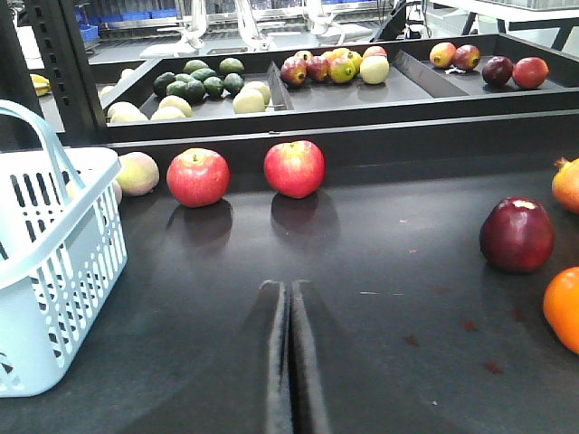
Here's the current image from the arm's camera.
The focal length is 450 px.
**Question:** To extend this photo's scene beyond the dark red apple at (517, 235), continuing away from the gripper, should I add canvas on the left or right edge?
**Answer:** Right

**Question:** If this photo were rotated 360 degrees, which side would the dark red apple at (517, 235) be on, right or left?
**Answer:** Right

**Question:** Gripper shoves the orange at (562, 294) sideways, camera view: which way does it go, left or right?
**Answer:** Right

